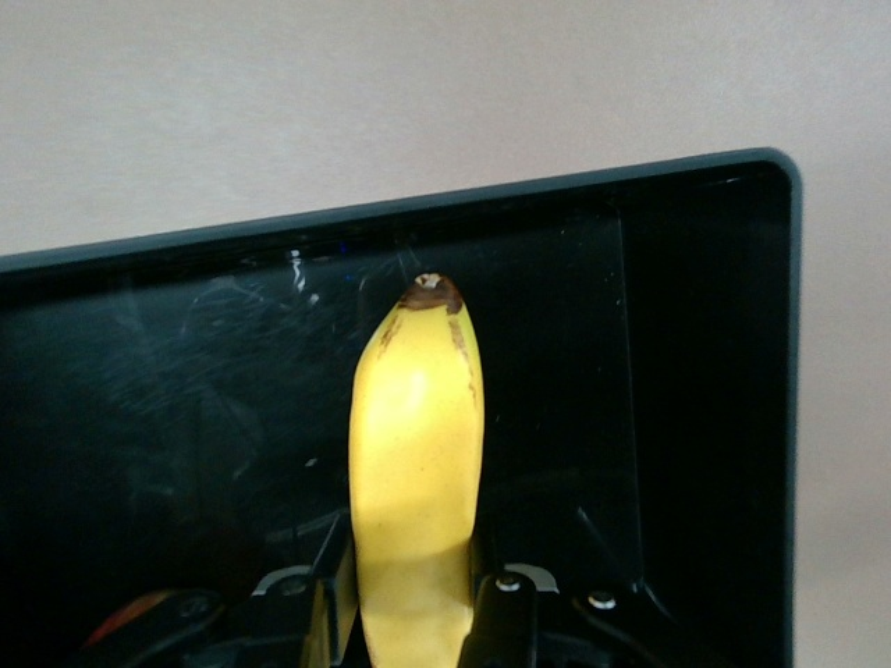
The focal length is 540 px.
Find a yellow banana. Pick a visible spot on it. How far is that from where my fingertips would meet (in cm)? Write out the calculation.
Where the fingertips would meet: pixel (416, 543), depth ≈ 16.4 cm
Yellow banana: pixel (415, 432), depth ≈ 14.0 cm
Ahead = object depth − fingertip depth = 14.0 − 16.4 = -2.4 cm
Right of the fingertips ≈ 0.1 cm
Down from the fingertips ≈ -3.8 cm
Straight-line distance = √(ahead² + right² + down²) = √((-2.4)² + 0.1² + (-3.8)²) = 4.5 cm
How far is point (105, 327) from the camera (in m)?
0.230
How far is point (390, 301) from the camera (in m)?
0.248
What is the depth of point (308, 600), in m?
0.112
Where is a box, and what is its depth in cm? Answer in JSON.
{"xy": [418, 206], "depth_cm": 13.3}
